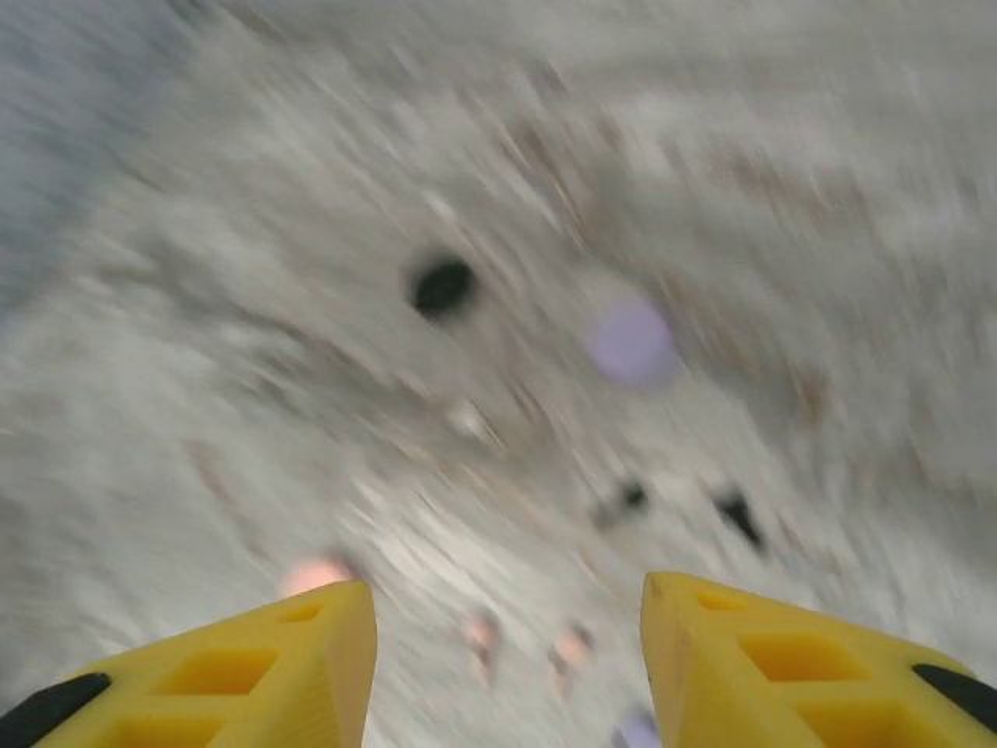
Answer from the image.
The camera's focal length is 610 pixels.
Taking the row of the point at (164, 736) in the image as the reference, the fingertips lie above it.
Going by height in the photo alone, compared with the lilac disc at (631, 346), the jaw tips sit lower.
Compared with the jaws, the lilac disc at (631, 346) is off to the right.
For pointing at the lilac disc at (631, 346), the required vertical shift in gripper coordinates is down.
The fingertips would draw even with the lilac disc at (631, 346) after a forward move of 256 mm.
